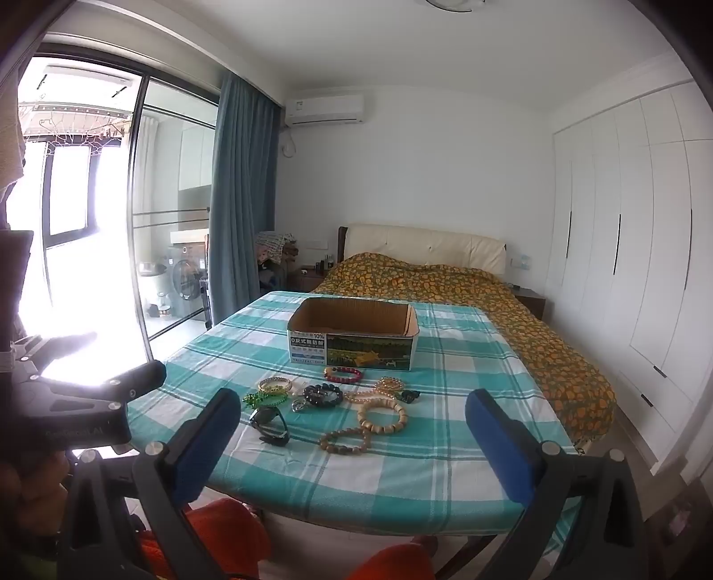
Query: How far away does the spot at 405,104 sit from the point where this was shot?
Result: That's 2.29 meters.
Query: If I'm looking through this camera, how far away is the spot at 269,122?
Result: 2.34 meters, roughly.
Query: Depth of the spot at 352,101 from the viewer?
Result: It's 2.22 meters away.
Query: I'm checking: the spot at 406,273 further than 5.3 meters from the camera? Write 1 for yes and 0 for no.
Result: 0
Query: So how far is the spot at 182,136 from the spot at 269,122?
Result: Close to 1.11 meters.
